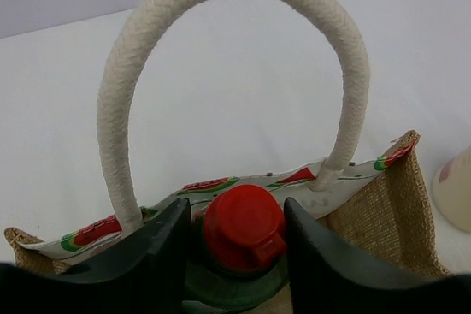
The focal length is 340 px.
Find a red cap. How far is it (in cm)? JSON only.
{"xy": [244, 221], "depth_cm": 10.9}
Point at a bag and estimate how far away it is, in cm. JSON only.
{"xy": [380, 212], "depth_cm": 20.4}
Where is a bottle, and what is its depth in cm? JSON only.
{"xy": [466, 189], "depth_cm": 29.1}
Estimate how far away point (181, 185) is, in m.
0.333
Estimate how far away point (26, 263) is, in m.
0.148
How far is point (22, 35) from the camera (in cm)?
41.4
